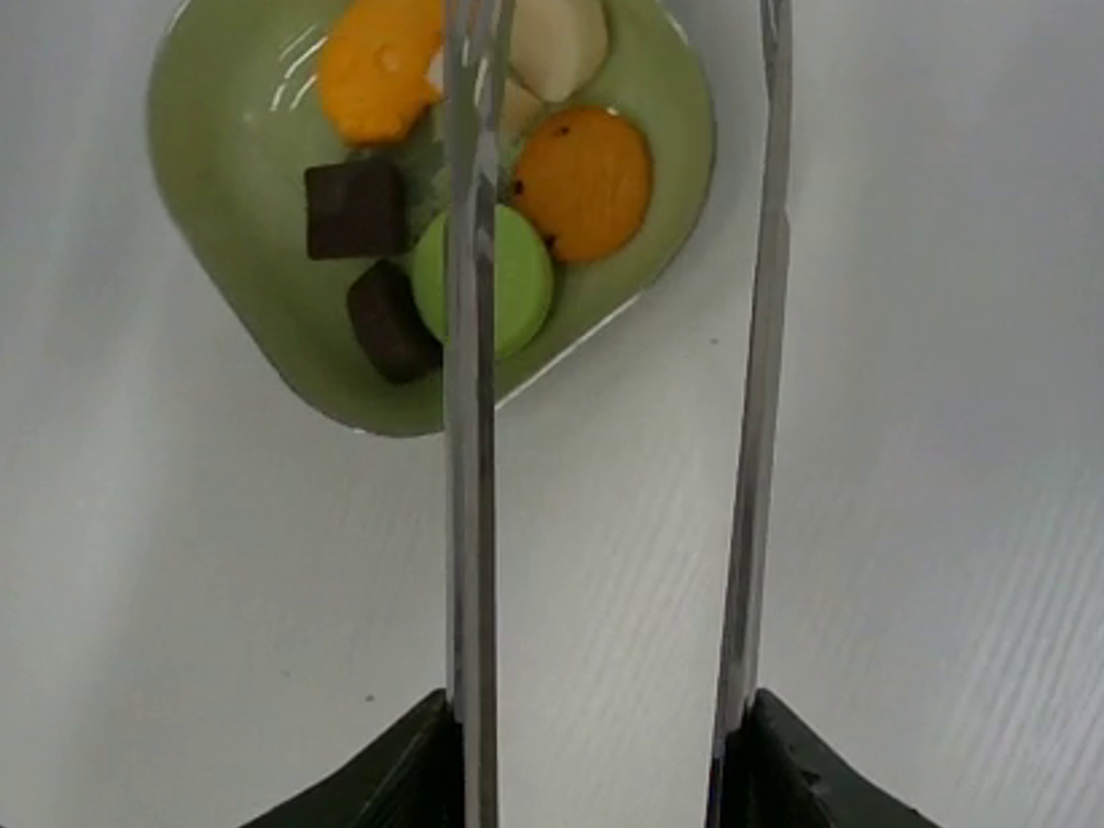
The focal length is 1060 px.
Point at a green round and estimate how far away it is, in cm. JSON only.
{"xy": [525, 262], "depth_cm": 29.4}
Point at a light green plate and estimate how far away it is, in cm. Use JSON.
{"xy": [237, 127], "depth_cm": 30.8}
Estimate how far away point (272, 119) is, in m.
0.311
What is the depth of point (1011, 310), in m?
0.290
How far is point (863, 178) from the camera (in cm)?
29.3
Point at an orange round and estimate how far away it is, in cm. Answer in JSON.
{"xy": [584, 173], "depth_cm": 29.3}
